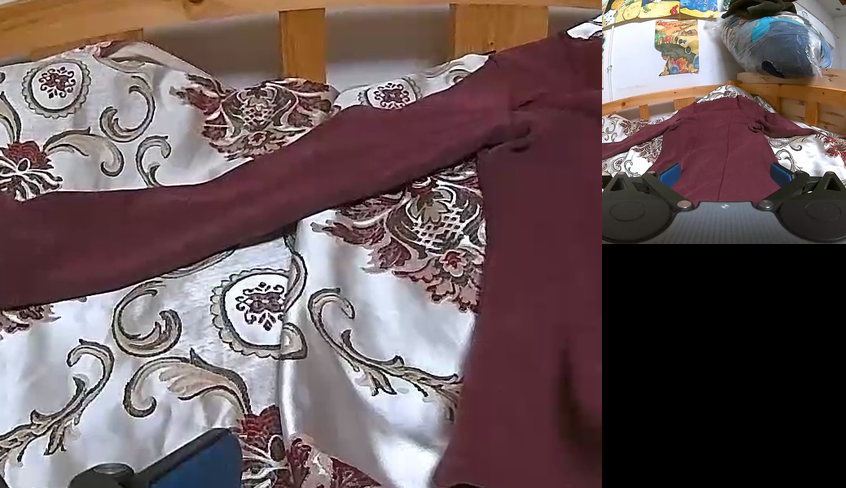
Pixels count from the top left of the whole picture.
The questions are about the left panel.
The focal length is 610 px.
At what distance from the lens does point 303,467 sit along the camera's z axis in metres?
0.246

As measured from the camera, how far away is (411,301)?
377mm

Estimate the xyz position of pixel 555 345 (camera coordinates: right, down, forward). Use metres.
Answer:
(0.143, 0.057, 0.321)

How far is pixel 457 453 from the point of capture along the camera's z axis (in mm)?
262

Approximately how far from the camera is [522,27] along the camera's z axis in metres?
0.643

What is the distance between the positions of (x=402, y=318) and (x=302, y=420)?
113mm

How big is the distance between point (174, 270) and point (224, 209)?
60mm

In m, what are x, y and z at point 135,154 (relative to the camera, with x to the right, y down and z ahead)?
(-0.147, -0.078, 0.519)

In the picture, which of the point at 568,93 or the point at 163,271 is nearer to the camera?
the point at 163,271

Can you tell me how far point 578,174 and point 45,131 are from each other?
435mm

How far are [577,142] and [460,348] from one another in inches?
8.80

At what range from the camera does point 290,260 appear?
1.366ft

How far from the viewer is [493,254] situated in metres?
0.398

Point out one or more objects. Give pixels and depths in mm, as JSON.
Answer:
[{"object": "floral bedspread", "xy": [49, 343], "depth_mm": 347}]

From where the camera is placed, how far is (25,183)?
0.435 metres

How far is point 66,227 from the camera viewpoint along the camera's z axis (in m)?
0.402

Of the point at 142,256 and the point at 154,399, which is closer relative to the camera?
the point at 154,399

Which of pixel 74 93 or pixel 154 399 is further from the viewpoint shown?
pixel 74 93
